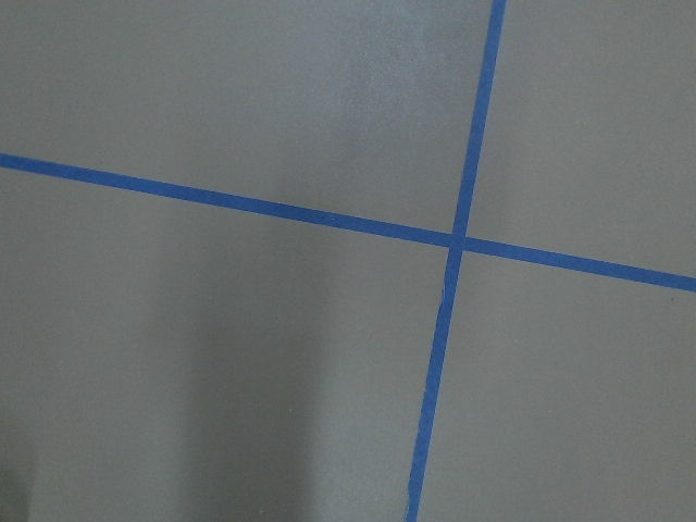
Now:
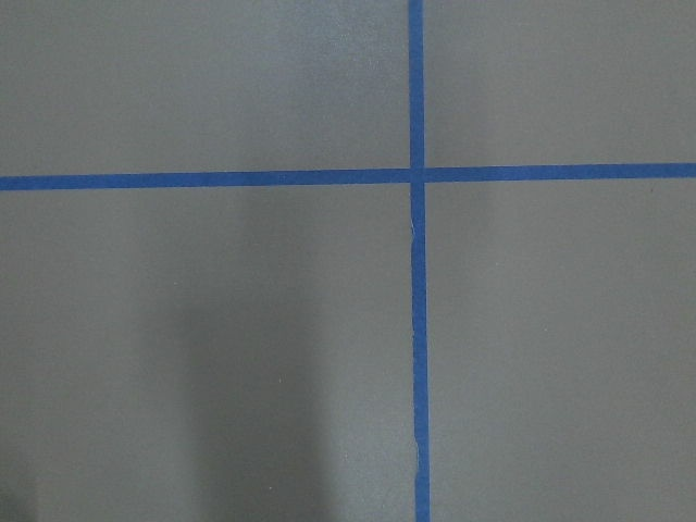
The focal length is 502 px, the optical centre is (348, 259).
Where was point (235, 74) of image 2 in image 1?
[305, 115]
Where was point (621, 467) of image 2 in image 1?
out of view
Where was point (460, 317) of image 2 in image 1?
[472, 383]
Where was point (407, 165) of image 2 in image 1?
[449, 231]
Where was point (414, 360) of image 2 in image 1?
[421, 416]
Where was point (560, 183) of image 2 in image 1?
[588, 275]
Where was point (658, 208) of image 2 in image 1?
[675, 316]
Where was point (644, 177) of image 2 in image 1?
[667, 286]
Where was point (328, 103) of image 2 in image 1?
[387, 159]
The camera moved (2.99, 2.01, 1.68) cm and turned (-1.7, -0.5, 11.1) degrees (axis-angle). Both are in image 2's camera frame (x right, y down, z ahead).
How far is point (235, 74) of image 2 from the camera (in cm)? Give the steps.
In image 1: (305, 115)
Lens distortion: small
With the camera's turn undone = (305, 115) rotated by (1.7, 0.5, -11.1) degrees = (280, 110)
Disparity in x = 280 − 235 = 45 px
Pixels from centre = 280 − 348 = -68 px
Depth = (focal length × move right − pixels from centre × move ahead) / disparity = (502 × 2.99 − (-68) × 1.68) / 45 = (1500.98 − (-114.24)) / 45 = 1615.22 / 45 = 35.9 cm
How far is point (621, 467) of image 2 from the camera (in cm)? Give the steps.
In image 1: out of view, so can't triangulate
Estimated depth ≈ 34.6 cm
